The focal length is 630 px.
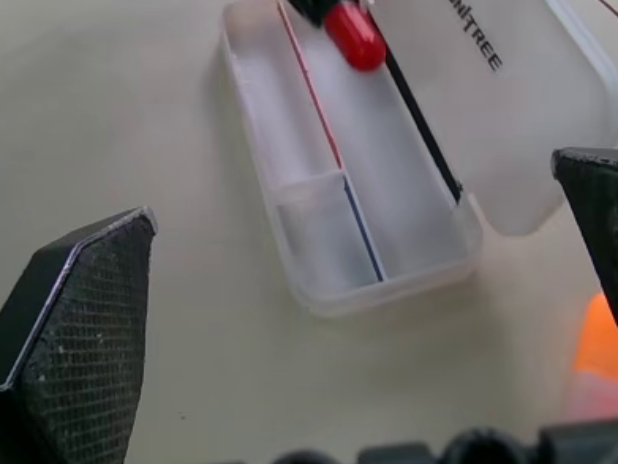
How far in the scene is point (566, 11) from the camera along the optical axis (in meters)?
0.215

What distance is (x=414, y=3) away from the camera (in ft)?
0.997

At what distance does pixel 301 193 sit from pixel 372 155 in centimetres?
4.2

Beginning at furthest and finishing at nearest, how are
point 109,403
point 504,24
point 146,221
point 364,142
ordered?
point 364,142
point 504,24
point 146,221
point 109,403

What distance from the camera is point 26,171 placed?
29.9 cm

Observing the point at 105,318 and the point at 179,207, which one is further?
the point at 179,207

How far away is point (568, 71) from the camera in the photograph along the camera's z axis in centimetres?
21.4

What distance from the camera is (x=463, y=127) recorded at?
0.275 m

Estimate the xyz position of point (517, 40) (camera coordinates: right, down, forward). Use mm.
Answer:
(81, -74, 236)

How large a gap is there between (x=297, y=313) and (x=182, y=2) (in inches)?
7.88

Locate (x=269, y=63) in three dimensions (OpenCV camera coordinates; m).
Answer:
(-0.021, -0.091, 0.332)

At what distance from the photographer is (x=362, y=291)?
0.266 meters

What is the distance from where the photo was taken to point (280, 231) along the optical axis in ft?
0.935

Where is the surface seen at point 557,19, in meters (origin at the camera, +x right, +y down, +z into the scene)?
(0.087, -0.075, 0.214)

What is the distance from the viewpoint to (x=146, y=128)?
0.311 metres

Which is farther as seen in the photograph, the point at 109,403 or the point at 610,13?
the point at 610,13

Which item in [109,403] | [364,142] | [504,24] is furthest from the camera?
[364,142]

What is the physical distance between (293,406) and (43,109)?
0.196 meters

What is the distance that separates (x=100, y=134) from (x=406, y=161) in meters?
0.153

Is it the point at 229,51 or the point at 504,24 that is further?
the point at 229,51

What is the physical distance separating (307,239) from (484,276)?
0.263 feet

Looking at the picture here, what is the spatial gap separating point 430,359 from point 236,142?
0.449 feet

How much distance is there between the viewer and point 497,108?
25.3 centimetres
